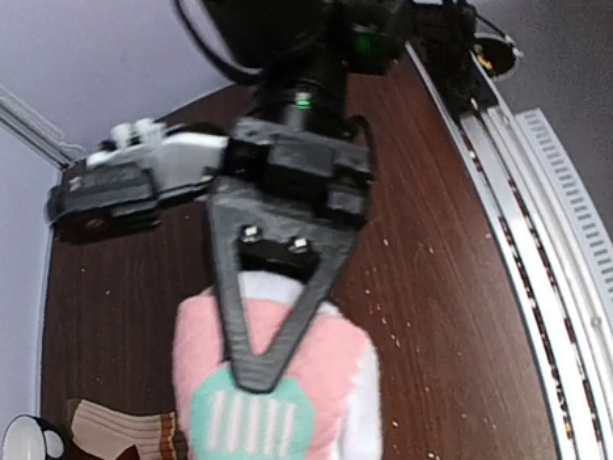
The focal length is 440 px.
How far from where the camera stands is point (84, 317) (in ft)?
2.056

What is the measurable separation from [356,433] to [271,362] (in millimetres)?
47

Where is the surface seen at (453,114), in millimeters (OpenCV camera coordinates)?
(199, -157, 562)

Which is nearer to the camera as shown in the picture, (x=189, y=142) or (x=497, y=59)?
(x=189, y=142)

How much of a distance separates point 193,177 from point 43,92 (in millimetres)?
752

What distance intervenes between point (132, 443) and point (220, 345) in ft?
1.438

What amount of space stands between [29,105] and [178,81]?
0.319 metres

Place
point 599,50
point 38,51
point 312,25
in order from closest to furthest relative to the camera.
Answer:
point 312,25 < point 599,50 < point 38,51

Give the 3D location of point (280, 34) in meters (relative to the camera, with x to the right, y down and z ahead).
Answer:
(-0.011, -0.097, 0.205)

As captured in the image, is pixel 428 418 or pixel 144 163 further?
pixel 428 418

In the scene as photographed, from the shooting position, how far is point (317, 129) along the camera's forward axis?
0.218 meters

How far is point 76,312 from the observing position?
638 millimetres

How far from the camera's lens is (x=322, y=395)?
16.7cm

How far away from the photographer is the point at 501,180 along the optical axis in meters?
0.498

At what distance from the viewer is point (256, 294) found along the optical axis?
0.184 m

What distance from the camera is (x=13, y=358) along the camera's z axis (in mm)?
599

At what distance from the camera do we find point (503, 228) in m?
0.473

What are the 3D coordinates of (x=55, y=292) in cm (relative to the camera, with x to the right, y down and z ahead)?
(-43.8, 10.3, 67.9)

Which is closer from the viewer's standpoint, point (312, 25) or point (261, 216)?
point (261, 216)

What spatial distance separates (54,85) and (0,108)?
12.5 cm

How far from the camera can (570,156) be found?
47.6 centimetres

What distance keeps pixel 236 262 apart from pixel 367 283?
13.28 inches

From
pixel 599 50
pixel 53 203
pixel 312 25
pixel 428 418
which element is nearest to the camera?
pixel 53 203
